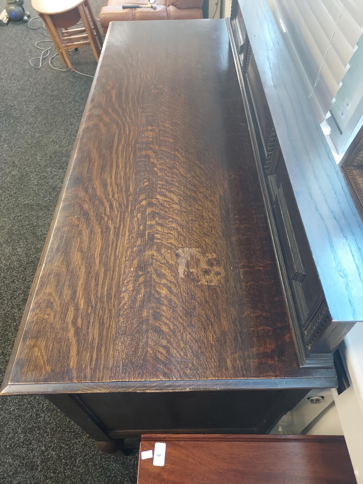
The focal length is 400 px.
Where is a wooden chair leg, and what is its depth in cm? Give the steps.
Pixel: (89, 31)
Edges: (80, 5), (99, 60)
Span in pixels = sqrt((99 - 80)**2 + (60 - 5)**2) = 58 px
Real span ~ 36.0 cm
Depth = focal length * real span / span in pixels = 400 * 36.0 / 58 = 248.3 cm
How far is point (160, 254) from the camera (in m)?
1.007
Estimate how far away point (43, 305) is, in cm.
96.0
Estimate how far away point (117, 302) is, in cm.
95.4
